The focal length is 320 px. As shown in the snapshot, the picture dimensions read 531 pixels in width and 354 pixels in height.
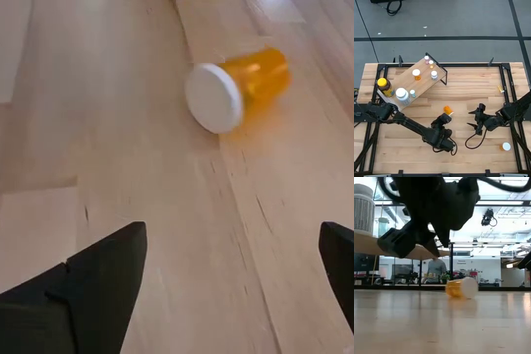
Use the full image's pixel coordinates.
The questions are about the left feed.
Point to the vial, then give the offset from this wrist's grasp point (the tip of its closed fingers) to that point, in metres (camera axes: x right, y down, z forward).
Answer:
(239, 87), offset (0.019, -0.076, 0.094)

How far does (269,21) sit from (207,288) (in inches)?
11.13

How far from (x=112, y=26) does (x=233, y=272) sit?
24.7 centimetres

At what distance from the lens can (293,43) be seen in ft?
0.986

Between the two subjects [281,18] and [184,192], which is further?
[281,18]

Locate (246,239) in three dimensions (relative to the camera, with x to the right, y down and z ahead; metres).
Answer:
(0.040, 0.035, 0.177)

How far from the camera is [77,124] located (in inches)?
8.81

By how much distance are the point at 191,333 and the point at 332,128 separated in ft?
0.585

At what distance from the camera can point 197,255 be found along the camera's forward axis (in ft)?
0.562

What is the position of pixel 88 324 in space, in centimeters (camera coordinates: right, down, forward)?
(-1.8, 3.0, 6.8)

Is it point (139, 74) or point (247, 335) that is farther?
point (139, 74)

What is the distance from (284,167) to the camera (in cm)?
20.9

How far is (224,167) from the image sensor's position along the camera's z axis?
0.679 ft

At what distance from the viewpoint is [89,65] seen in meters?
0.263

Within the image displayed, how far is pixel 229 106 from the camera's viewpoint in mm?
202

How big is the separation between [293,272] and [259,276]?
0.064ft

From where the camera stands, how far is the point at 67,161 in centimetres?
20.5

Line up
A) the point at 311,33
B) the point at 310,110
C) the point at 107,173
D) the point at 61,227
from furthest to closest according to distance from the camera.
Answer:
the point at 311,33
the point at 310,110
the point at 107,173
the point at 61,227
